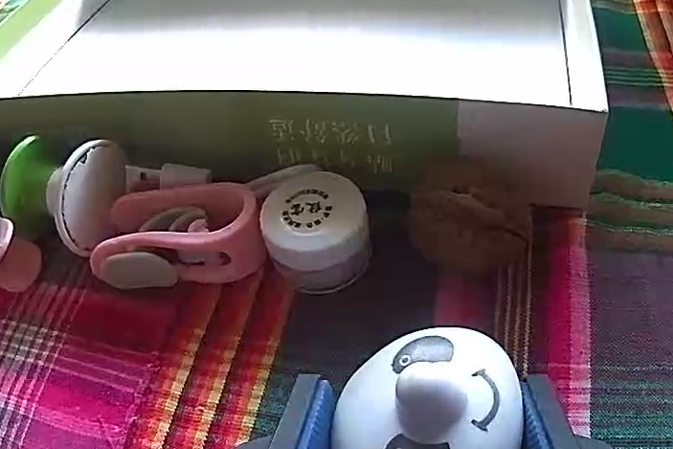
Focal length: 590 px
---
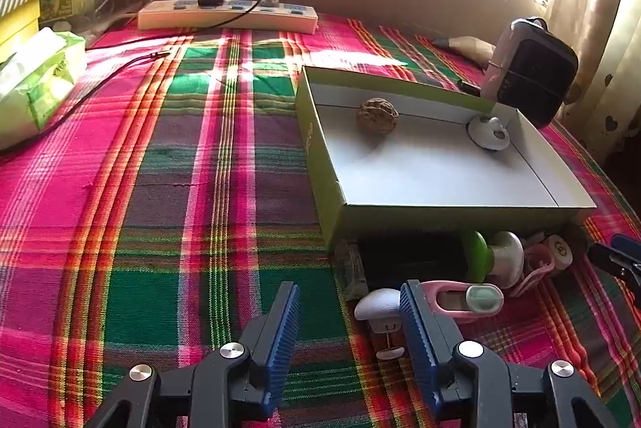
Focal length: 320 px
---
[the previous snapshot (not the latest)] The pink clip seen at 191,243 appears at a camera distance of 13.9 centimeters.
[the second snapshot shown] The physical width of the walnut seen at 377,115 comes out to 3.0 centimeters.
